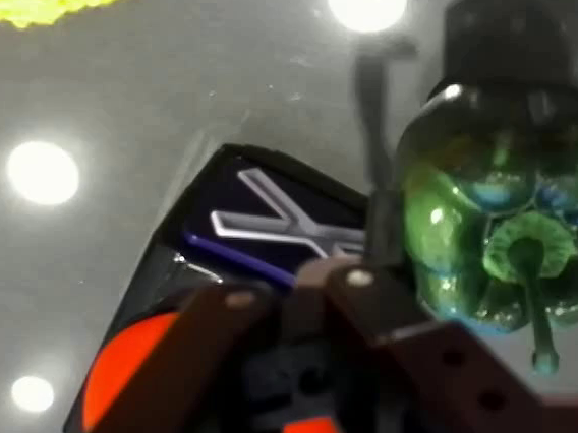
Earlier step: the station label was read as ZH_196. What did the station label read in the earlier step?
ZH_196
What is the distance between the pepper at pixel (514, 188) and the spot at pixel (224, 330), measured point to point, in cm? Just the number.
13.2
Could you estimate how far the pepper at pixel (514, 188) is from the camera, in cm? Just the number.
21.6
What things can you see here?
There is a shiny green pepper-like object, a black item with a silver emblem and a bright orange-red part, a bit of something yellow, and a dark gripper on a grey surface.
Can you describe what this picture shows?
A dark, blurry gripper reaches over a black item with an orange-red part, beside a glossy green pepper-like object on a grey surface with bright light reflections.
